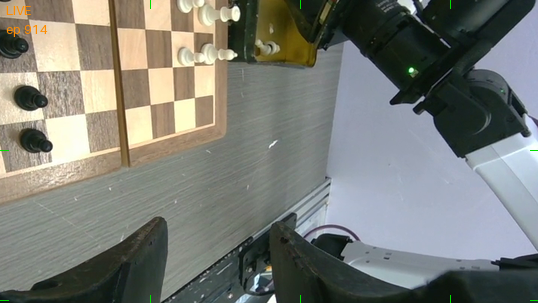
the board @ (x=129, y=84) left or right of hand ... left
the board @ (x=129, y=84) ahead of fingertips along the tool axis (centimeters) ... 15.0
